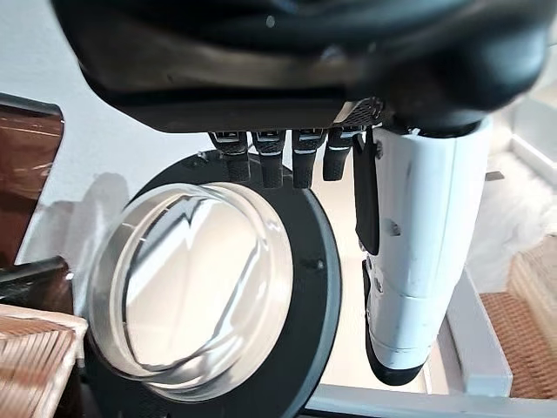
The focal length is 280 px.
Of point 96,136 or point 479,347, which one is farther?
point 96,136

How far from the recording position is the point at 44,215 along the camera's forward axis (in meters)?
0.56

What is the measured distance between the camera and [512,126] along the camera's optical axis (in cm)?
130.3

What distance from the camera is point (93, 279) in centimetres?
37.0

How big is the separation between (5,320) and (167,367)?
0.16 meters

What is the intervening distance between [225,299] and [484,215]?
113.4cm

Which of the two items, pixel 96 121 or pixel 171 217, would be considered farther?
pixel 96 121

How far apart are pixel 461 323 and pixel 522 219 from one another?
0.99m

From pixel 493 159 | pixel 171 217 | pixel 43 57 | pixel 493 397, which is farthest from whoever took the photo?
pixel 493 159

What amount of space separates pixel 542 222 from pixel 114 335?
4.385 ft

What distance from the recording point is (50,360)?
274 mm

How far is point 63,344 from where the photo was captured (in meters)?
0.28

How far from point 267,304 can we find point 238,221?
0.10 metres

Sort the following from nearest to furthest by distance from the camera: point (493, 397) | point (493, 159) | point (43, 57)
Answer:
point (493, 397), point (43, 57), point (493, 159)

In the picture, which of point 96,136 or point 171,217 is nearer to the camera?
point 171,217

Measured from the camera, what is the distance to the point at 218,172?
43.3 centimetres

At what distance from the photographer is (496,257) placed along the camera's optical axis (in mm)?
945

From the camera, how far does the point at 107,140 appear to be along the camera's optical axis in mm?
685

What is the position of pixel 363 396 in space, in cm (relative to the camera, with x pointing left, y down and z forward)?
(-8.3, 20.8, 30.4)

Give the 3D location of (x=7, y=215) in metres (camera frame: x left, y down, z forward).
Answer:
(0.344, 0.013, 0.342)

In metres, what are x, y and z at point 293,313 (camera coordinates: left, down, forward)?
(-0.008, 0.118, 0.304)

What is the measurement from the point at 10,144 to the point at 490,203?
4.537 ft

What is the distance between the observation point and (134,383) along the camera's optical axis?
352 mm
